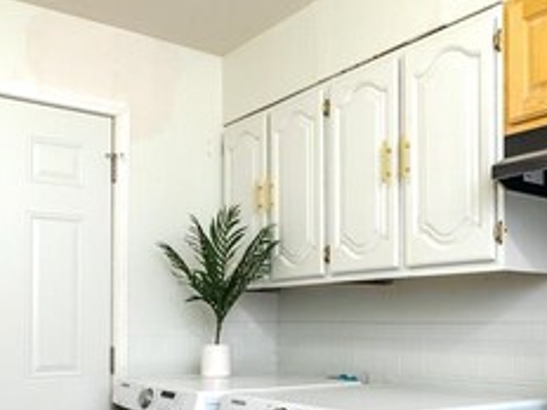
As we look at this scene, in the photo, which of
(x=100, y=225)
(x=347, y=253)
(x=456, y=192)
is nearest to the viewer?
(x=456, y=192)

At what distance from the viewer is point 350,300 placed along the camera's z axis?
9.78ft

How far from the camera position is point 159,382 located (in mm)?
2475

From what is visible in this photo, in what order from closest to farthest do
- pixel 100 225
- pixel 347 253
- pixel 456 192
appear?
1. pixel 456 192
2. pixel 347 253
3. pixel 100 225

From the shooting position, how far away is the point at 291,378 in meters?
2.86

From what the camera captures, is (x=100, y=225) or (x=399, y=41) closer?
(x=399, y=41)

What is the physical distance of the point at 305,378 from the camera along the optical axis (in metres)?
2.89

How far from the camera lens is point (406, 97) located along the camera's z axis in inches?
91.6

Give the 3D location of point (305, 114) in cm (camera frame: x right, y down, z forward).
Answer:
(13, -33, 281)

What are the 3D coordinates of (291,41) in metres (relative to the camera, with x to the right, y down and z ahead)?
(0.08, -0.64, 2.98)

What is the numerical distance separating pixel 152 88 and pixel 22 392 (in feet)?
4.57

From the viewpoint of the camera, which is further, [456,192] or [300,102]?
[300,102]

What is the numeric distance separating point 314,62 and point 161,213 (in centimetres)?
92

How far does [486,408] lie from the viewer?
181 centimetres

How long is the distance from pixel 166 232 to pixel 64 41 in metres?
0.86

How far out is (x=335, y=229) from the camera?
259 cm

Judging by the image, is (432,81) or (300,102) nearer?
(432,81)

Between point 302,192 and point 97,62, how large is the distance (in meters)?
1.04

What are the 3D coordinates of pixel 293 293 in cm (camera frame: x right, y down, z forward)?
(10, 42, 331)

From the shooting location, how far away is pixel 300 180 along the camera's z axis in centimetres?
279

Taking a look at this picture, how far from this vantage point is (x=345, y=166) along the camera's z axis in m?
2.56

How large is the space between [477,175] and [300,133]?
3.04ft

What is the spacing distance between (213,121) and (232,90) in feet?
0.54
